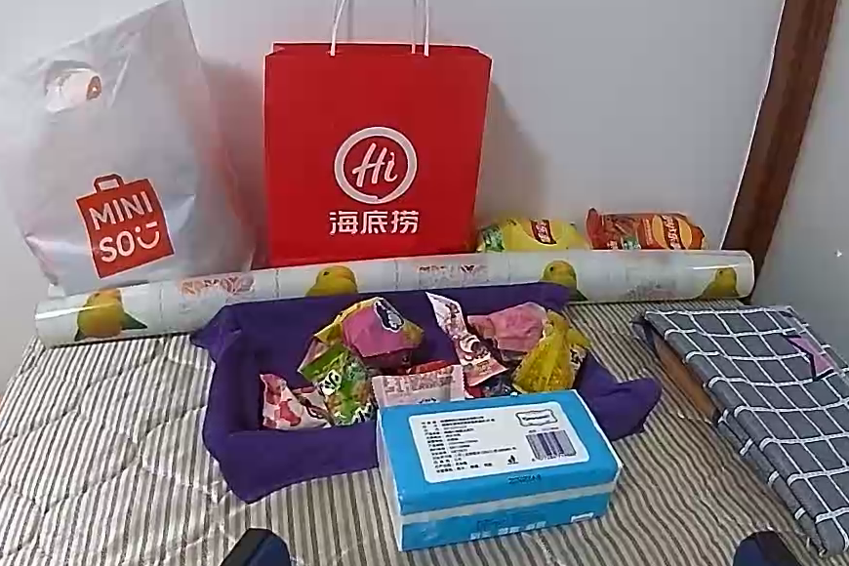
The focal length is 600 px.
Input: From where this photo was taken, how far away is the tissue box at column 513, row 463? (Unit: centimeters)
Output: 39.3
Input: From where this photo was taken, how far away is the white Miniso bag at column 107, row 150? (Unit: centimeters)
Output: 43.3
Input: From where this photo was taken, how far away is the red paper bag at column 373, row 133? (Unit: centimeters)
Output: 55.1
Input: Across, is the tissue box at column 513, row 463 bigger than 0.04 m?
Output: Yep
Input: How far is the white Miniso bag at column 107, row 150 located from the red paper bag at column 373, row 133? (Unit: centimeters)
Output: 26.5
